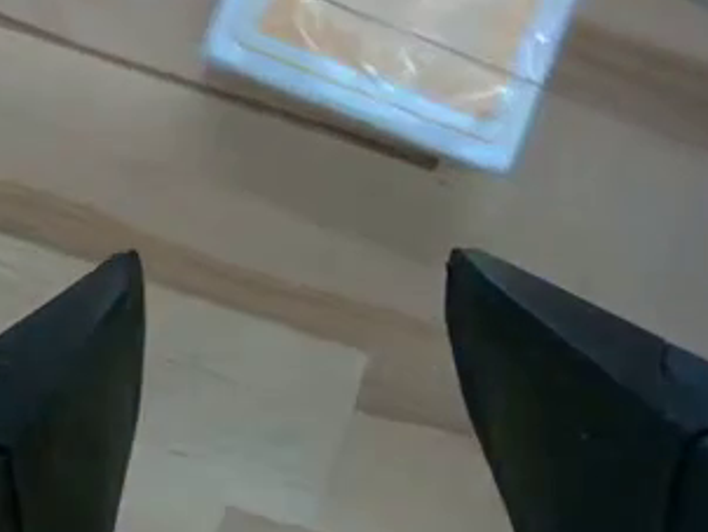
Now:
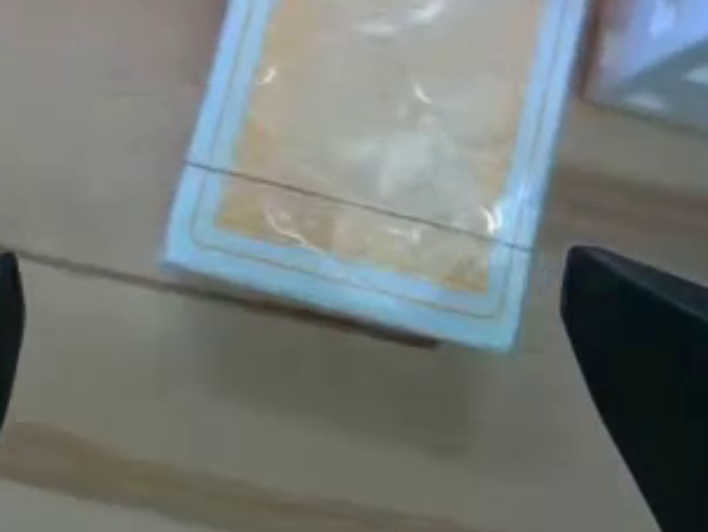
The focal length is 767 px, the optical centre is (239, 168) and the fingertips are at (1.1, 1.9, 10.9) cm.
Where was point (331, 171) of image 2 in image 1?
out of view
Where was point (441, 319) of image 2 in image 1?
[451, 139]
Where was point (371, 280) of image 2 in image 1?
[393, 96]
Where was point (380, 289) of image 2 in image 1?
[400, 105]
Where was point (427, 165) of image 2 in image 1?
out of view
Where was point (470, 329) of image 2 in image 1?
[475, 150]
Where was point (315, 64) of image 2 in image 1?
out of view
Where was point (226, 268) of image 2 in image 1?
[263, 68]
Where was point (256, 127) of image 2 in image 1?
out of view
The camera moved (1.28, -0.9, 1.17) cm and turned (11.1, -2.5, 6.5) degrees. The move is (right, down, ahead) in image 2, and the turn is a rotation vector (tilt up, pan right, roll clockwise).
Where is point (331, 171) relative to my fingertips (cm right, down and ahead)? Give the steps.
In image 1: out of view, so can't triangulate
Depth by eye ≈ 14.0 cm
Right of the camera = (x - centre x) × depth / focal length = (331 - 239) × 14.0 / 767 = 1.7 cm
Down from the camera = (y - centre y) × depth / focal length = (171 - 168) × 14.0 / 767 = 0.1 cm
Offset = (right, down, depth) - fingertips = (1.7, 0.1, 14.0) - (1.1, 1.9, 10.9) = (0.6, -1.8, 3.1) cm
Between the fingers? no
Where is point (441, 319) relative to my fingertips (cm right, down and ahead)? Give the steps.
In image 1: (451, 139)
Lens distortion: small
With the camera's turn undone = (451, 139) rotated by (-11.1, 2.5, -6.5) degrees = (493, 262)
Disparity in y = 262 - 319 = -57 px
Pixels from centre = 262 - 168 = 94 px
Depth = (focal length × move down - pixels from centre × move ahead) / disparity = (767 × (-0.9) - 94 × 1.17) / (-57) = (-690.3 - 109.98) / (-57) = -800.28 / (-57) = 14.0 cm
Right of the camera = (x - centre x) × depth / focal length = (441 - 239) × 14.0 / 767 = 3.7 cm
Down from the camera = (y - centre y) × depth / focal length = (319 - 168) × 14.0 / 767 = 2.8 cm
Offset = (right, down, depth) - fingertips = (3.7, 2.8, 14.0) - (1.1, 1.9, 10.9) = (2.6, 0.9, 3.1) cm
Between the fingers? no
